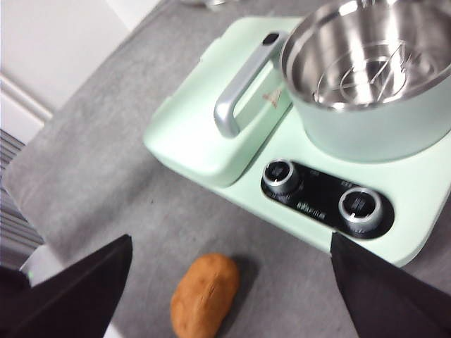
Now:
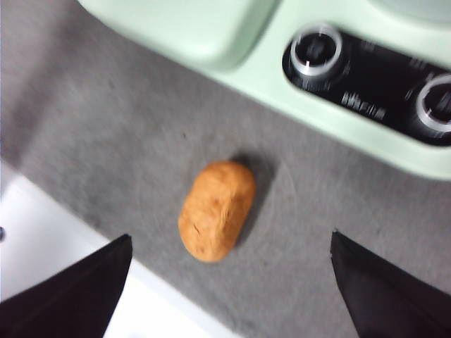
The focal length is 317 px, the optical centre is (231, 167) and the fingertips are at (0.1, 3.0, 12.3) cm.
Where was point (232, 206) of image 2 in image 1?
[215, 286]
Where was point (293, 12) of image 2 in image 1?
[270, 154]
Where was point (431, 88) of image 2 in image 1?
[347, 195]
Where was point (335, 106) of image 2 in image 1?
[292, 210]
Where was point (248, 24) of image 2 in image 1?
[239, 158]
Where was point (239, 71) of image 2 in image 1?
[232, 187]
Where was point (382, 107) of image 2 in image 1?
[323, 211]
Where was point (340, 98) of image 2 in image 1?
[295, 204]
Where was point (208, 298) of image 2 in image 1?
out of view
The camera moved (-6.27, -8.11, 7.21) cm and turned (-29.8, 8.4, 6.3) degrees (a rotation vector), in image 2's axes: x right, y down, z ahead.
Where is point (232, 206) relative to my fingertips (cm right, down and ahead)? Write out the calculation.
In image 1: (215, 286)
Lens distortion: small
Corrected for the turn = (215, 286) rotated by (29.8, -8.4, -6.3) degrees = (173, 120)
Disparity in y = 120 - 206 = -86 px
Pixels from centre = 120 - 167 = -47 px
Depth = (focal length × move down - pixels from centre × move ahead) / disparity = (317 × (-8.11) - (-47) × 7.21) / (-86) = (-2570.87 - (-338.87)) / (-86) = -2232 / (-86) = 26.0 cm
Right of the camera = (x - centre x) × depth / focal length = (232 - 231) × 26.0 / 317 = 0.1 cm
Down from the camera = (y - centre y) × depth / focal length = (206 - 167) × 26.0 / 317 = 3.2 cm
Offset = (right, down, depth) - fingertips = (0.1, 3.2, 26.0) - (0.1, 3.0, 12.3) = (0.0, 0.2, 13.7) cm
Between the fingers? no
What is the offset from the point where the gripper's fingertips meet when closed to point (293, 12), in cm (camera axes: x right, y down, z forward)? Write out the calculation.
In image 1: (270, 154)
Lens distortion: small
Corrected for the turn = (270, 154) rotated by (29.8, -8.4, -6.3) degrees = (213, -34)
Disparity in x = 213 - 293 = -80 px
Pixels from centre = 213 - 231 = -18 px
Depth = (focal length × move right - pixels from centre × move ahead) / disparity = (317 × (-6.27) - (-18) × 7.21) / (-80) = (-1987.59 - (-129.78)) / (-80) = -1857.81 / (-80) = 23.2 cm
Right of the camera = (x - centre x) × depth / focal length = (293 - 231) × 23.2 / 317 = 4.5 cm
Down from the camera = (y - centre y) × depth / focal length = (12 - 167) × 23.2 / 317 = -11.3 cm
Offset = (right, down, depth) - fingertips = (4.5, -11.3, 23.2) - (0.1, 3.0, 12.3) = (4.4, -14.3, 10.9) cm
Between the fingers? no
